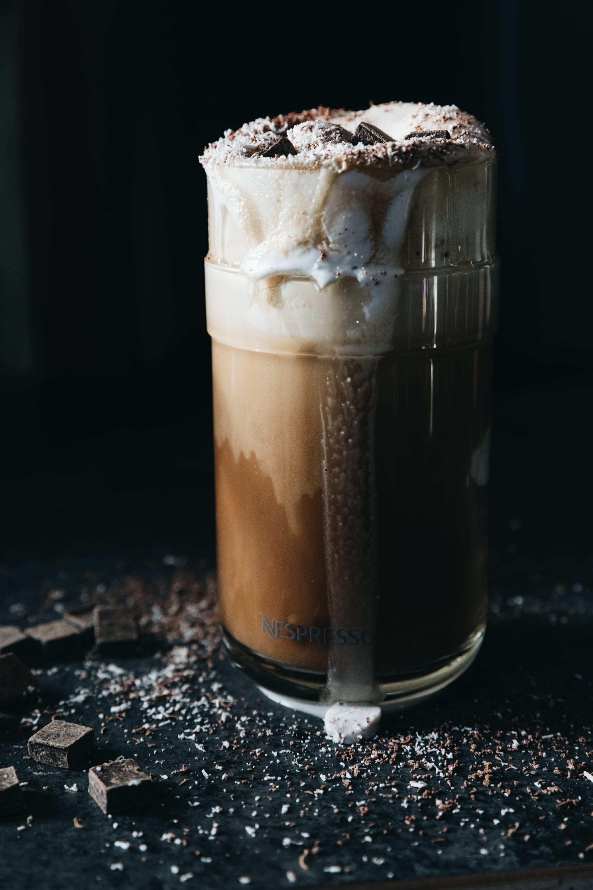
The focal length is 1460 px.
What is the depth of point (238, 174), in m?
0.34
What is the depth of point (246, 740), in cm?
36.2
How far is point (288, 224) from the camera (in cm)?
33.8
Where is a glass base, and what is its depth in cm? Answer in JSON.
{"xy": [315, 682], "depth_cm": 36.6}
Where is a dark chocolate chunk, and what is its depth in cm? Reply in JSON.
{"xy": [119, 786], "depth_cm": 33.4}
